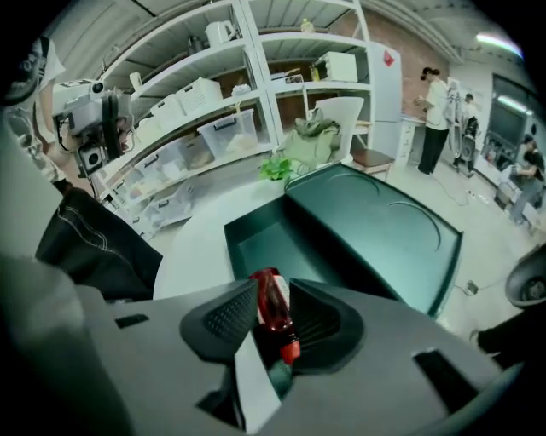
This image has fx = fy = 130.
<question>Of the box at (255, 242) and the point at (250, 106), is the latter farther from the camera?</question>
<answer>Yes</answer>
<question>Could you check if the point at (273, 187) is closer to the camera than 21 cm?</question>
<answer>No</answer>
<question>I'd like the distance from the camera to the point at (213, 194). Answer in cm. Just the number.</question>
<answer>133</answer>
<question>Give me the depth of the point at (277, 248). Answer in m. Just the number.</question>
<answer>0.21</answer>
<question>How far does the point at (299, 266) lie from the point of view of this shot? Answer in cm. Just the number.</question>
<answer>18</answer>
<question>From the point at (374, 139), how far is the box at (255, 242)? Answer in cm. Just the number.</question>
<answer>166</answer>
